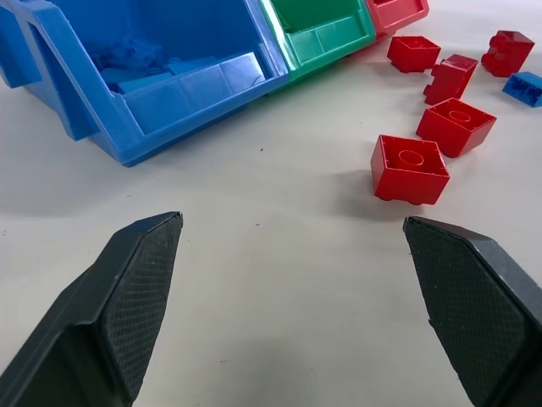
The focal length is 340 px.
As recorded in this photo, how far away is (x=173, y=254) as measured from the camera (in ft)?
0.31

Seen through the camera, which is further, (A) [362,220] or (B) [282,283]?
(A) [362,220]

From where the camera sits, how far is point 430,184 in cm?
15.6

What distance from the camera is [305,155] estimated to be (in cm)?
19.7

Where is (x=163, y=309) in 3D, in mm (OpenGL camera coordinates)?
(-28, -28, -86)

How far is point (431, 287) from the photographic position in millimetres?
88

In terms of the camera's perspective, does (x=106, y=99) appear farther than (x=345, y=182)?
No

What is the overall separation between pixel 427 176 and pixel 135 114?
5.51 inches

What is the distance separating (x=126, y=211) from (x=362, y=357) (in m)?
0.12

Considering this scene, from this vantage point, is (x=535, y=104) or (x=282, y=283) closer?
(x=282, y=283)

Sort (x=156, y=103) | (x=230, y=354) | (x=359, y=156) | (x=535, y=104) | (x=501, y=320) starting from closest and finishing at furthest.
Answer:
(x=501, y=320) < (x=230, y=354) < (x=156, y=103) < (x=359, y=156) < (x=535, y=104)

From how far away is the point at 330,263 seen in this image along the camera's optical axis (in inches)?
5.60

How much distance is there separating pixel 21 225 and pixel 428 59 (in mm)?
321

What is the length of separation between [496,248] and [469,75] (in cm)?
22.7

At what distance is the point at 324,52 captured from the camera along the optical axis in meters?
0.24

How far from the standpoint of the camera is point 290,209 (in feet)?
0.54

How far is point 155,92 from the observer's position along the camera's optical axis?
0.16 meters

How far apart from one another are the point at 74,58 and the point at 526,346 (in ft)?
0.61

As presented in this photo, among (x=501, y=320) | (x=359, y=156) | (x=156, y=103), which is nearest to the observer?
(x=501, y=320)

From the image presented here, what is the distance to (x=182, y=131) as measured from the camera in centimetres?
16.9

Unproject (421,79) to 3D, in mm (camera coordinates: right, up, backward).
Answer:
(133, 109, -288)

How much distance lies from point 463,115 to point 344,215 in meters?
0.11

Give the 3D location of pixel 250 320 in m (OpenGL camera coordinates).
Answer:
(-0.007, -0.043, -0.121)
